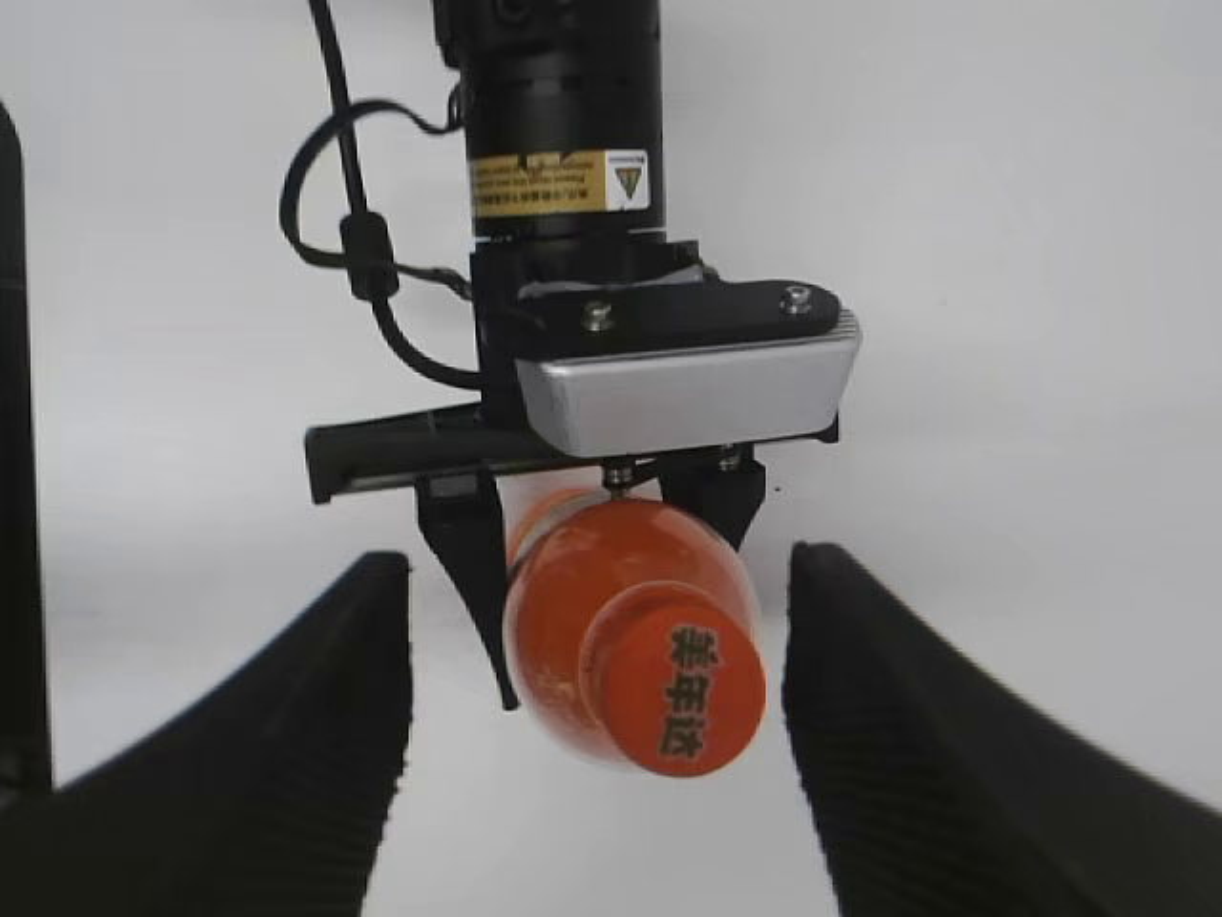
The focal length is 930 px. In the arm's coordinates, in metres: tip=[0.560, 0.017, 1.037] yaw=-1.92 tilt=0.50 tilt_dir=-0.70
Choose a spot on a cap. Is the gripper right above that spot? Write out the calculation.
Cap: pixel (673, 669)
Spot straight below the gripper: (516, 548)
Gap right in the image ~ 0.018 m
Gap up in the image ~ -0.014 m
Image right, in the arm's axes = (cos(yaw), sin(yaw)) = (cos(-1.92), sin(-1.92)) = (-0.342, -0.940)
Image up, in the arm's axes = (-sin(yaw), cos(yaw)) = (0.940, -0.342)
Move = gap right * image right + gap up * image up = 0.018 * (-0.342, -0.940) + (-0.014) * (0.940, -0.342) = (-0.019, -0.012) m
Goal = tip + move = (0.560, 0.017) + (-0.019, -0.012) = (0.541, 0.005) m
Distance to move = sqrt((-0.019)**2 + (-0.012)**2) = 0.022 m
Lined up (within 0.02 m)? 0.022 >= 0.02, so no
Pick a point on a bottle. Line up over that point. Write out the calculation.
Bottle: pixel (634, 610)
Spot straight below the gripper: (516, 548)
Gap right in the image ~ 0.014 m
Gap up in the image ~ -0.006 m
Image right, in the arm's axes = (cos(yaw), sin(yaw)) = (cos(-1.92), sin(-1.92)) = (-0.342, -0.940)
Image up, in the arm's axes = (-sin(yaw), cos(yaw)) = (0.940, -0.342)
Move = gap right * image right + gap up * image up = 0.014 * (-0.342, -0.940) + (-0.006) * (0.940, -0.342) = (-0.010, -0.011) m
Goal = tip + move = (0.560, 0.017) + (-0.010, -0.011) = (0.550, 0.006) m
Distance to move = sqrt((-0.010)**2 + (-0.011)**2) = 0.015 m
Already lined up (within 0.02 m)? 0.015 < 0.02, so yes
